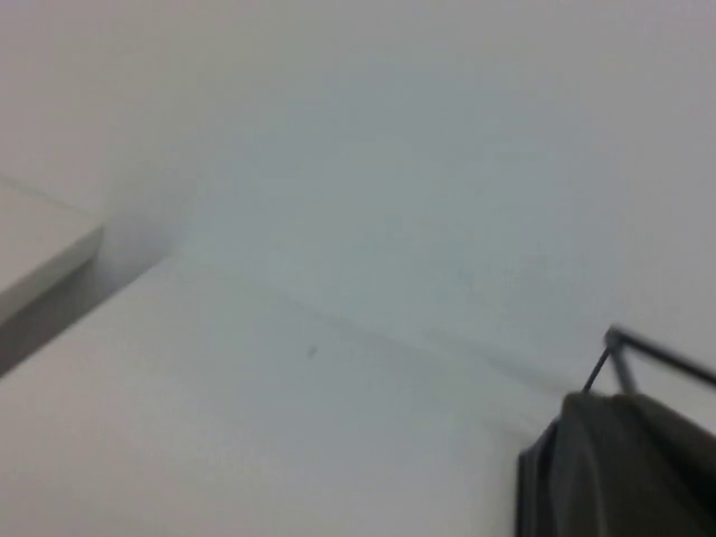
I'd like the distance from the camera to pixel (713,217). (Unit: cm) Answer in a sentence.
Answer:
Pixel (713,217) has a depth from the camera of 54.5 cm.
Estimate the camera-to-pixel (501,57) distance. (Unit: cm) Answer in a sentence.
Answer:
The camera is separated from pixel (501,57) by 52.0 cm.
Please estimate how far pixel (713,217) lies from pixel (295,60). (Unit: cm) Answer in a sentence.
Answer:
The distance separating pixel (713,217) and pixel (295,60) is roughly 35.5 cm.
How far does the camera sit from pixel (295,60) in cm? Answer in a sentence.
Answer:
Seen from the camera, pixel (295,60) lies at a depth of 54.5 cm.
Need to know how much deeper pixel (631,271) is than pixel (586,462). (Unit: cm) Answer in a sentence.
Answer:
In this image, pixel (631,271) is behind pixel (586,462) by roughly 48.4 cm.
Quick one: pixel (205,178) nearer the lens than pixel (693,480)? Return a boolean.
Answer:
False
